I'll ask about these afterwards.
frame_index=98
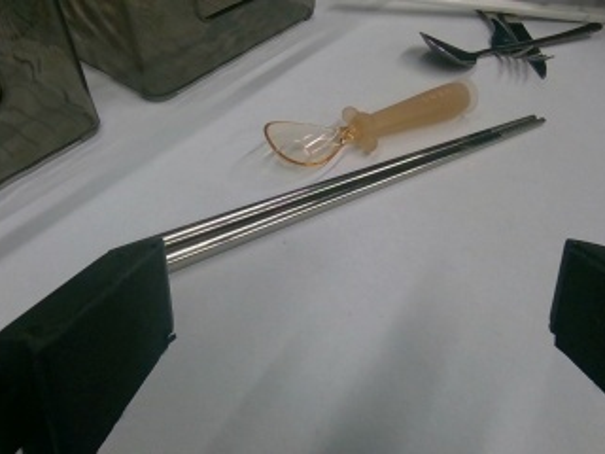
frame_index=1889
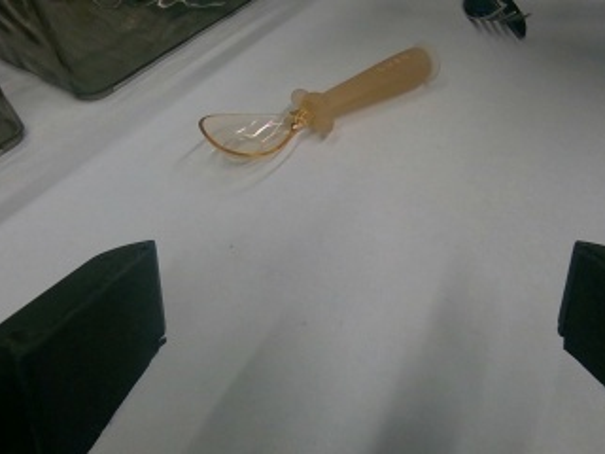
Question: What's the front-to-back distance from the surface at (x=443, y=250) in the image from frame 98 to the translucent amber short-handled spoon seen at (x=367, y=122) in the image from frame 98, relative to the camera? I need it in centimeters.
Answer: 3.2

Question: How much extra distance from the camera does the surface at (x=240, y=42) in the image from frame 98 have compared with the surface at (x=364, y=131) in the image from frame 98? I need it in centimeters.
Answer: 4.2

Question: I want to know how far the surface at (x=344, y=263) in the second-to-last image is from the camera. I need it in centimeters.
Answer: 16.4

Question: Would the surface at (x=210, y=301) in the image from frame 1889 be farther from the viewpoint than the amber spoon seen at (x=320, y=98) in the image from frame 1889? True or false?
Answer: false

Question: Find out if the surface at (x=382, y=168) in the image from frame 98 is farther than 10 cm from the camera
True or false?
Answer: true

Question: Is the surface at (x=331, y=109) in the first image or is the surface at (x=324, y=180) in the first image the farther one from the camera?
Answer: surface at (x=331, y=109) in the first image

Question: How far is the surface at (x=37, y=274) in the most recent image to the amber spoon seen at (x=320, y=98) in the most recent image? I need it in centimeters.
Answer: 12.9

